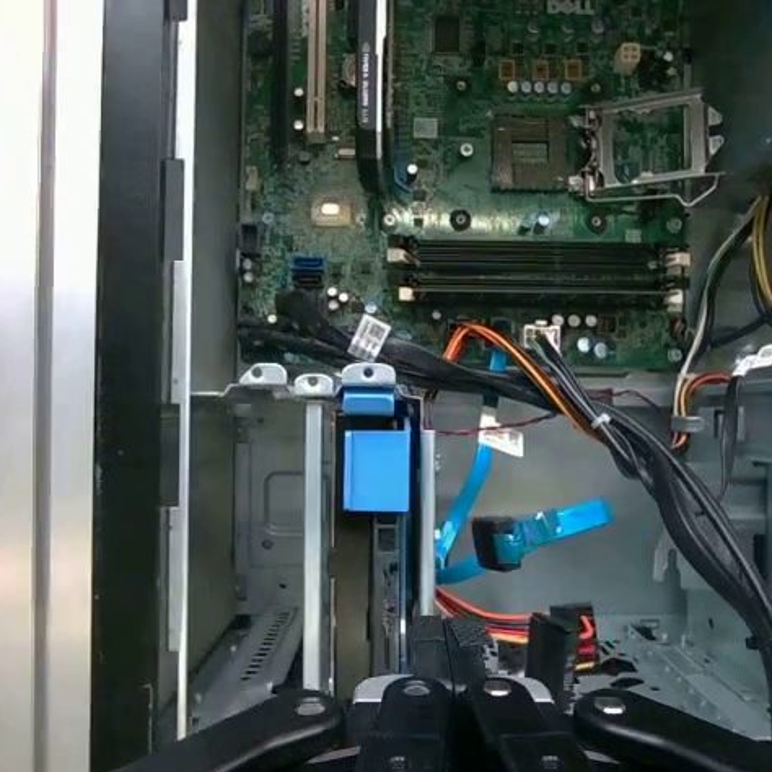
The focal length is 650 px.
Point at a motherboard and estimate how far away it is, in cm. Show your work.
Pixel: (434, 163)
Endpoints: (244, 169), (657, 186)
Size in the image = sqrt((657 - 244)^2 + (186 - 169)^2) = 413 px
Physical size: about 22.1 cm
Depth = focal length * physical size / size in the image = 650 * 22.1 / 413 = 34.8 cm
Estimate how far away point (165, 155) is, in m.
0.20
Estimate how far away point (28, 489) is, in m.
0.37
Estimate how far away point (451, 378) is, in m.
0.29
